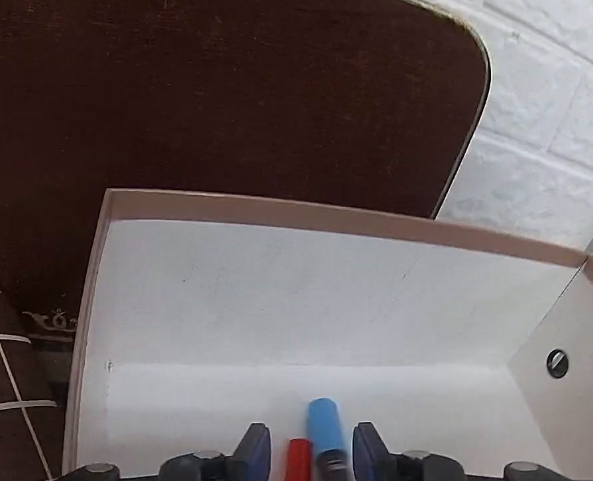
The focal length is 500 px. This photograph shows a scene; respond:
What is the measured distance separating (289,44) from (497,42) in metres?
0.142

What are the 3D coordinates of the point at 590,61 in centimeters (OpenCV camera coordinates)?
(19.5, -13.0, 27.6)

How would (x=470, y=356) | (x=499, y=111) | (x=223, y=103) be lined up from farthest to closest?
(x=470, y=356), (x=499, y=111), (x=223, y=103)

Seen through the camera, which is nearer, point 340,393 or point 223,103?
point 223,103

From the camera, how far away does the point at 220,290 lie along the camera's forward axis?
248mm

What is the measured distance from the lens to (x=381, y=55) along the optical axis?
210mm

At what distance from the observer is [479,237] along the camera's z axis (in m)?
0.266

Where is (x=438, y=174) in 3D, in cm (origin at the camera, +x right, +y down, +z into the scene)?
(7.4, -3.6, 25.1)

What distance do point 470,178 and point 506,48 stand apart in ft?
0.307

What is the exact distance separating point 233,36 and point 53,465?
7.81 inches

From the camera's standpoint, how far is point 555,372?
12.13 inches

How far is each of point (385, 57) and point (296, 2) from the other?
4.7cm

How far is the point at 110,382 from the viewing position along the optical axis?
0.255m

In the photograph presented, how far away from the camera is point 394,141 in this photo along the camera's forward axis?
0.774 feet

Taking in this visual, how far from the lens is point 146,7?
18.2cm

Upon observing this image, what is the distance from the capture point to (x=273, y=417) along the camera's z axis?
0.880 feet

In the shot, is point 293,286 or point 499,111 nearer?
point 293,286
